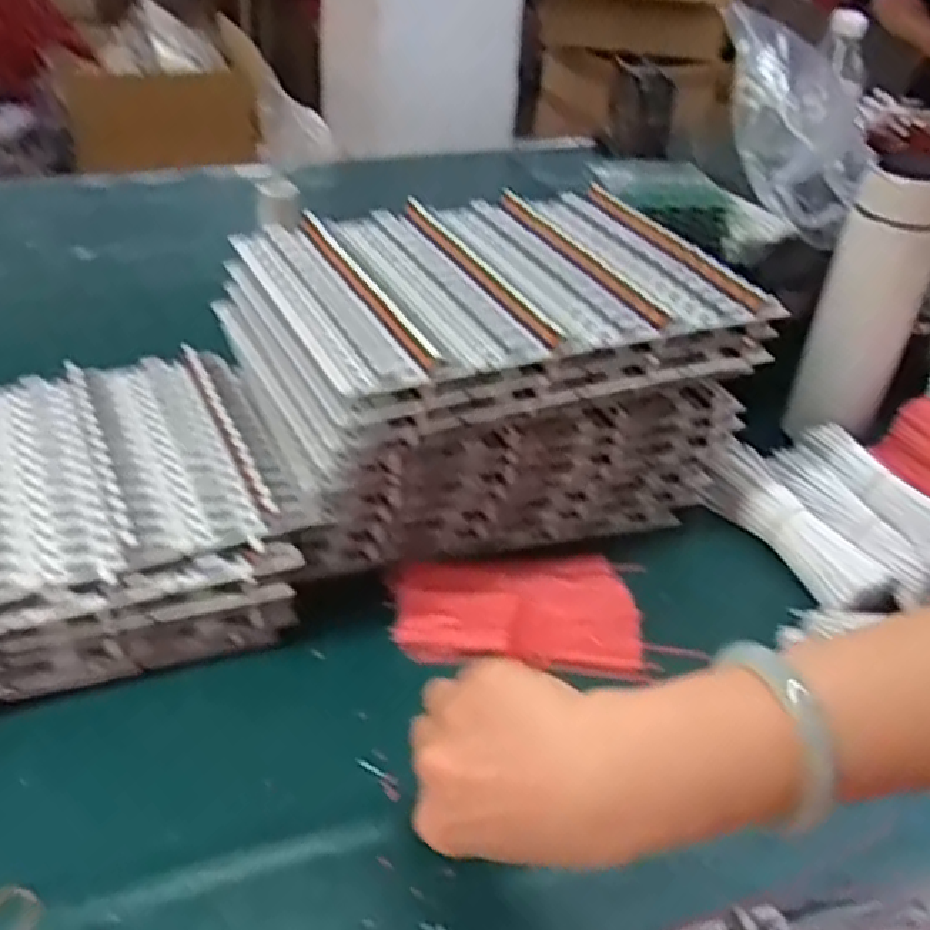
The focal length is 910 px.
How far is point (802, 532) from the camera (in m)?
0.595
